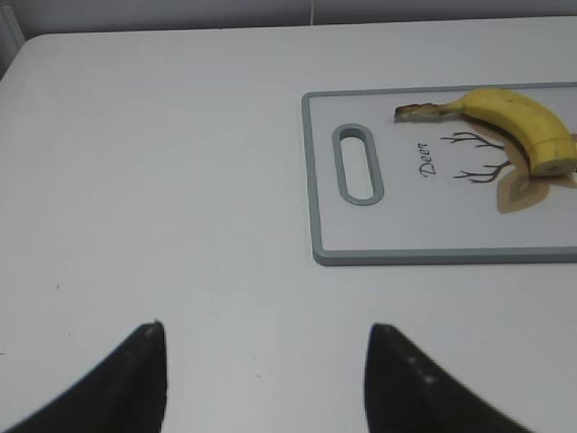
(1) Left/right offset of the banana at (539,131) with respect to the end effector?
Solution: My estimate is 247 millimetres to the right.
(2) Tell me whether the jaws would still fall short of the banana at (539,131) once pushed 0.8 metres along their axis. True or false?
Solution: false
